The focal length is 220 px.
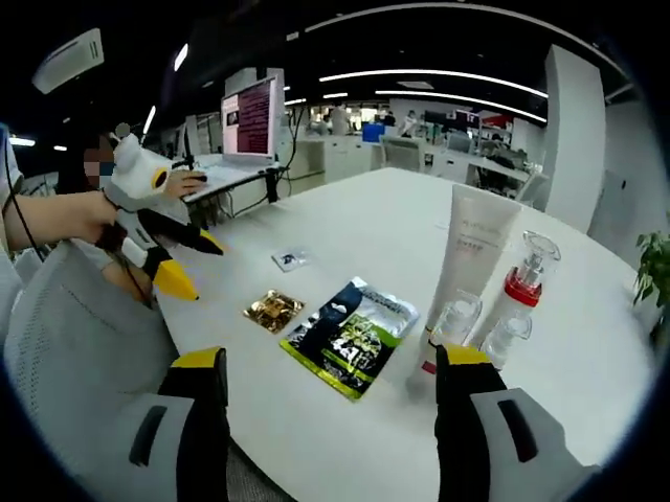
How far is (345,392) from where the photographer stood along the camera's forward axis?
0.633 ft

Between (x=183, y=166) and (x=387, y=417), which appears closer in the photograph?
(x=387, y=417)

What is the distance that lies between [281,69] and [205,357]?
18.572 feet

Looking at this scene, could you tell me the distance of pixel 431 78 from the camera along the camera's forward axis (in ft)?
12.117

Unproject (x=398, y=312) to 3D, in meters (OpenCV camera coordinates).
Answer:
(0.092, 0.082, 0.287)

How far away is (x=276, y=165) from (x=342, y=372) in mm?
499

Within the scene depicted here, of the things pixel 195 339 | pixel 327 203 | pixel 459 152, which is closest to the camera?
pixel 195 339

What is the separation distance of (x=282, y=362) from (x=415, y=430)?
16.4 cm

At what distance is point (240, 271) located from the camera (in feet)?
1.246

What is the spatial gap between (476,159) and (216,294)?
293.6 cm

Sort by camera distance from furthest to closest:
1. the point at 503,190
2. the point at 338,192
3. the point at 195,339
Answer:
the point at 503,190
the point at 338,192
the point at 195,339

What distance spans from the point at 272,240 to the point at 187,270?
19.7 cm

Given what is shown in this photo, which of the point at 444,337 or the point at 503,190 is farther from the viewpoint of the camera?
the point at 503,190

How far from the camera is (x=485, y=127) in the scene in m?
3.417

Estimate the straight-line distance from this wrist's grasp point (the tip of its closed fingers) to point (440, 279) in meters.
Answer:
0.122

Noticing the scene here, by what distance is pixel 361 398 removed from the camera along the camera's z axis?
7.43 inches

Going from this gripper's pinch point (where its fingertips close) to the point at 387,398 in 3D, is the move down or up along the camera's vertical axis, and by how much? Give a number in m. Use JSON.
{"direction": "down", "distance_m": 0.095}

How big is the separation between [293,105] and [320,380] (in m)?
6.114

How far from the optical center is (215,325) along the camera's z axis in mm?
270

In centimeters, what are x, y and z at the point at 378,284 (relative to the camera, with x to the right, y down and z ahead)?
(7.4, 5.1, 34.1)

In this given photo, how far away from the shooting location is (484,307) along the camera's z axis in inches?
6.67

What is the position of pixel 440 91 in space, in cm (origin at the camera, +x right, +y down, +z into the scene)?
(280.0, -413.5, 406.8)

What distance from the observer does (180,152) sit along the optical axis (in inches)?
44.74

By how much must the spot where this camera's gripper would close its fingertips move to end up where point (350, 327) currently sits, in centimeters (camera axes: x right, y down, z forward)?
(1.3, 4.0, 14.0)

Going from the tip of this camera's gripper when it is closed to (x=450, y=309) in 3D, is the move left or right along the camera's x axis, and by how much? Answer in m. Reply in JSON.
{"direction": "right", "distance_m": 0.074}

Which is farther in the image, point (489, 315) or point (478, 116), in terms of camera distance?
point (478, 116)

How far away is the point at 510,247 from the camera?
0.462 feet
